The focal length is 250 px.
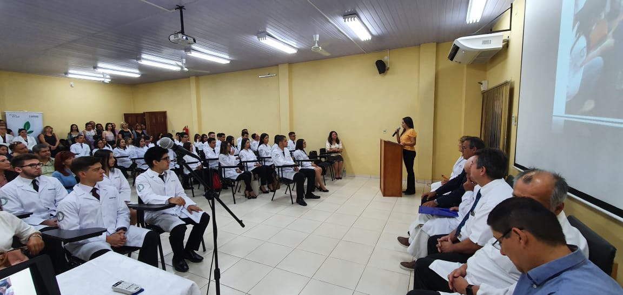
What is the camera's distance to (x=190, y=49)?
15.6 feet

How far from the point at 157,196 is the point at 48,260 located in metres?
1.86

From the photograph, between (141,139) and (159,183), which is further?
(141,139)

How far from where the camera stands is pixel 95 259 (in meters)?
1.27

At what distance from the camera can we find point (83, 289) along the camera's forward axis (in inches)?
41.4

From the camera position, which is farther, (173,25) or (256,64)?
(256,64)

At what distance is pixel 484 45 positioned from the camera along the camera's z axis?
11.8 ft

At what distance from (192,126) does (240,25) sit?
228 inches

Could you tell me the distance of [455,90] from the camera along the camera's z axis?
5328 millimetres

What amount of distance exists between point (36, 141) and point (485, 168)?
10878mm

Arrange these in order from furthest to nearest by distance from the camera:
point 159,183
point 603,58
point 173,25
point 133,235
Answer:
point 173,25 → point 159,183 → point 133,235 → point 603,58

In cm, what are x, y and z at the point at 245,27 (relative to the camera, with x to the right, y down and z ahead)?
(-112, -204, 426)

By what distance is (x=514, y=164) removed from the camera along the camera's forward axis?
301 centimetres

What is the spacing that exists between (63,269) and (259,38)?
4129mm

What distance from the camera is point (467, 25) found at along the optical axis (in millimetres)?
4363

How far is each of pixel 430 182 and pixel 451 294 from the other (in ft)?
15.8

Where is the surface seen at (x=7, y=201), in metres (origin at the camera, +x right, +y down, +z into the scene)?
(-2.69, 0.48, 2.22)

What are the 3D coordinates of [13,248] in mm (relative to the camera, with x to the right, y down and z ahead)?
(-1998, 681, 1683)

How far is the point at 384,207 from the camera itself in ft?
13.9

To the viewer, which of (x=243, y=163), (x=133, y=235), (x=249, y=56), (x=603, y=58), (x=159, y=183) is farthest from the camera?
(x=249, y=56)

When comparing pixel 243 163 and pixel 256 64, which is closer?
pixel 243 163

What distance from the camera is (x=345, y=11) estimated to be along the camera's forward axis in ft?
12.1

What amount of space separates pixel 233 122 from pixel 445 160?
6216 millimetres
